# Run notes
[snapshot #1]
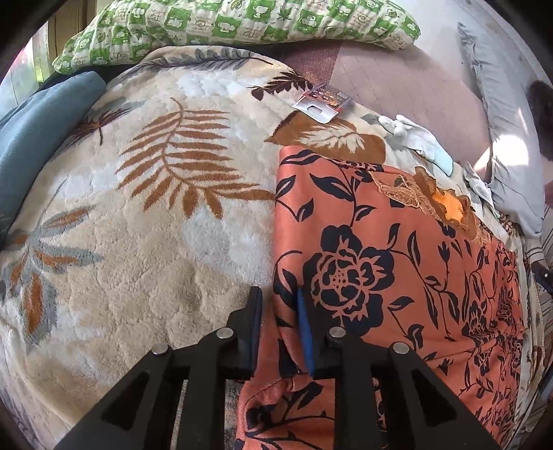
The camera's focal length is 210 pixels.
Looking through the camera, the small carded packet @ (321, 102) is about 26.0 centimetres away.
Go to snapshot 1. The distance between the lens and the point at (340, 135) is 24.2 centimetres.
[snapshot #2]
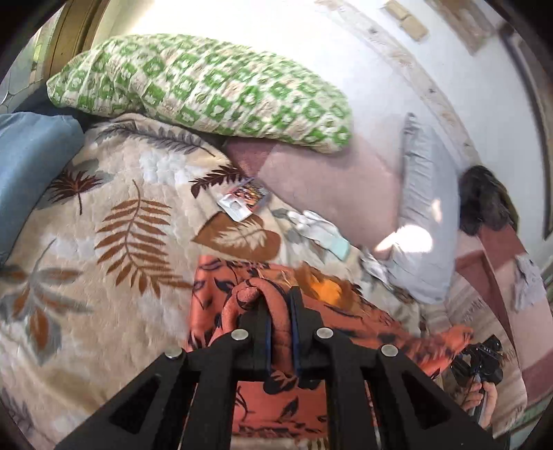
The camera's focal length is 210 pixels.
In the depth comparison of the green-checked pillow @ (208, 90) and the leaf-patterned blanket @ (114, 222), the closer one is the leaf-patterned blanket.
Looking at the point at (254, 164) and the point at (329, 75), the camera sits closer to the point at (254, 164).
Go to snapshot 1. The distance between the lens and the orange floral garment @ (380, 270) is 13.7 centimetres.
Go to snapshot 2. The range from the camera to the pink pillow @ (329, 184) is 49.2 centimetres.
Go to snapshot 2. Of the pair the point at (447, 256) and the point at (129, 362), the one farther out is the point at (447, 256).
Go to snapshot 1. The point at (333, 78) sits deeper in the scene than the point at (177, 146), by 12.6 centimetres.
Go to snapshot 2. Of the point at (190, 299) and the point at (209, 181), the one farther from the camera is the point at (209, 181).
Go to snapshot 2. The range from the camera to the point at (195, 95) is 28.3 centimetres.
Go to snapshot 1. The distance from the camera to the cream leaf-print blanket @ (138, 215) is 13.2 centimetres.
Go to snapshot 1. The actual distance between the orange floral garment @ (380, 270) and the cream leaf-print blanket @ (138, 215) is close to 18.0 centimetres.
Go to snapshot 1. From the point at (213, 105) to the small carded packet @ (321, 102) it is 15.4 centimetres.
